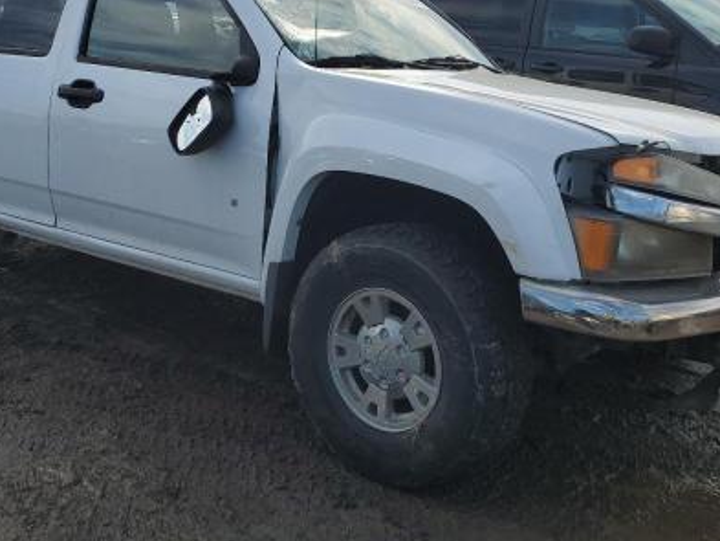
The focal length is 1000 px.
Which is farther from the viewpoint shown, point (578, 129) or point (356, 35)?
point (356, 35)

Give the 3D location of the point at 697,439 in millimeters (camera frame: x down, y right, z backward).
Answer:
(662, 1329, -4091)

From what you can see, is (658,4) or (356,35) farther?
(658,4)

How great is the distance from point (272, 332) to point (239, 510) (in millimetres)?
708

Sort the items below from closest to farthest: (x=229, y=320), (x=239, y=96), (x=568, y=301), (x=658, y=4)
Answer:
(x=568, y=301) → (x=239, y=96) → (x=229, y=320) → (x=658, y=4)

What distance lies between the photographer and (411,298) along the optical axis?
3.30 m

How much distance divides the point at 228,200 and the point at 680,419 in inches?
82.2

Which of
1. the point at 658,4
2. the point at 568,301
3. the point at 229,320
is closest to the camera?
the point at 568,301

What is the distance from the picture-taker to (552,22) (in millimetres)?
7351

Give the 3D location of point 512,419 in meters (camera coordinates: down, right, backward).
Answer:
(0.46, 0.48, -3.22)

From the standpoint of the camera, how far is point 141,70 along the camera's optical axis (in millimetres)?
4136

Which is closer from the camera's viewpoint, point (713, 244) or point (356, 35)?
point (713, 244)

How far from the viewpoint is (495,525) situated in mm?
3319

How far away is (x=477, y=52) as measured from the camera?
192 inches

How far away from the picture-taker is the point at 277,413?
4.13m

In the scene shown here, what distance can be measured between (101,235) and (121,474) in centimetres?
130

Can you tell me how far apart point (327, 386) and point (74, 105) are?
1.77 m

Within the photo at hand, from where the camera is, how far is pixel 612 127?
3191 mm

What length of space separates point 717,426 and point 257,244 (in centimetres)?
202

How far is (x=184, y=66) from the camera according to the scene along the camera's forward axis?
13.3ft

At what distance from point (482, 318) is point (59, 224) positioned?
2.34m

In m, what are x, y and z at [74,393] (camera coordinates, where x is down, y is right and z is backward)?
(0.52, -1.21, -4.24)

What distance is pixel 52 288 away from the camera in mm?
5749
